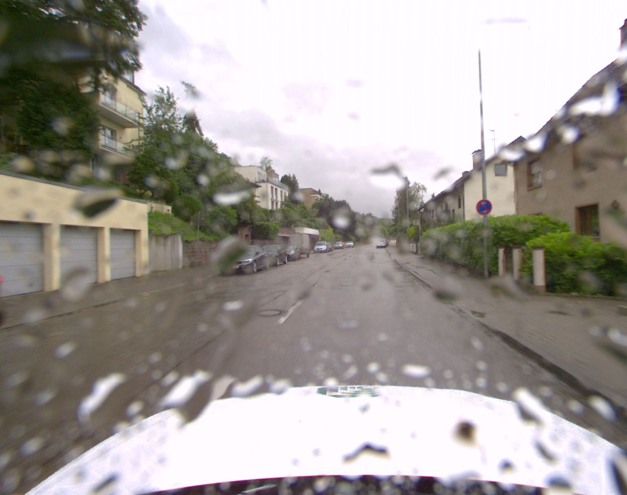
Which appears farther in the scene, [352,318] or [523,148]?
[523,148]

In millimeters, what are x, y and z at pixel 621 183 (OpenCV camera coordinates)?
(10984, -2232, 13004)

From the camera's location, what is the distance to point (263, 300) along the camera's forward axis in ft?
34.1

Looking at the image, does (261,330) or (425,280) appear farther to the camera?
(425,280)

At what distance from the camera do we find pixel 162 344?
6456mm

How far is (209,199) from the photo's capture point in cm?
3936

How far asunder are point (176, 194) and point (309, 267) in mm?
16091

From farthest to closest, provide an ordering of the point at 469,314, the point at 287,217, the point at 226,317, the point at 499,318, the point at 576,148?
the point at 287,217 > the point at 576,148 > the point at 226,317 > the point at 469,314 > the point at 499,318

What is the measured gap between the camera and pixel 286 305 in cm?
927

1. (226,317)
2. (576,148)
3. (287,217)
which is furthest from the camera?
(287,217)

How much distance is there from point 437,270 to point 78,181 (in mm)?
23119

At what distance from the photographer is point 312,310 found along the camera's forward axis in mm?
8555

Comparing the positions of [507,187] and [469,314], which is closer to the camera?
[469,314]

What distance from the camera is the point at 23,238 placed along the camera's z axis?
13254 millimetres

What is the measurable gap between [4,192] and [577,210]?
20.8m

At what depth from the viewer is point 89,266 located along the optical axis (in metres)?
16.6

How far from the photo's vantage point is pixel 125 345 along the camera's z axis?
6.64 m

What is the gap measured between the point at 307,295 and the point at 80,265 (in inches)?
408

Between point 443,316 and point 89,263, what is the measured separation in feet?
48.1

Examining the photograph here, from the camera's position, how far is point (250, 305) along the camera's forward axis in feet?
31.7

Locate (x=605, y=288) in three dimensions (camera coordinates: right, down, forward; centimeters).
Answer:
(838, 115, 1057)

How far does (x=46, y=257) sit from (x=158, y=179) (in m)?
15.4

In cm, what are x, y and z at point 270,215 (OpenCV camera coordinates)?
(-756, -577, 7205)
